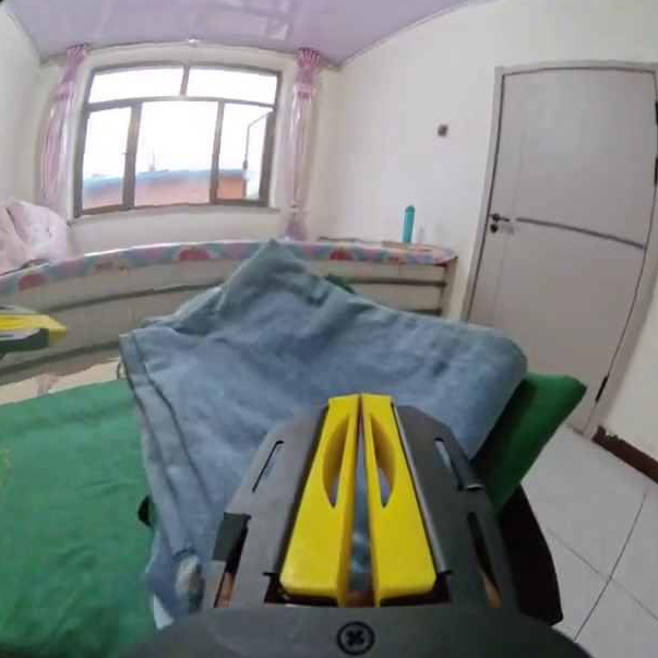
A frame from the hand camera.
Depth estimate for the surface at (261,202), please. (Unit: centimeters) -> 400.3 centimeters, roughly.
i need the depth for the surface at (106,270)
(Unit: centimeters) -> The camera is 151.1 centimeters from the surface at (106,270).
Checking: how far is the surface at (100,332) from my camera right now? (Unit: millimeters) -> Its depth is about 1581 millimeters.
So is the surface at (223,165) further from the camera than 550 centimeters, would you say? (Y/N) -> N
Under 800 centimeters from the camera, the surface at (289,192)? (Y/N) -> Y
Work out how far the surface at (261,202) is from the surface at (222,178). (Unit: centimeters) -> I get 61.0 centimeters.
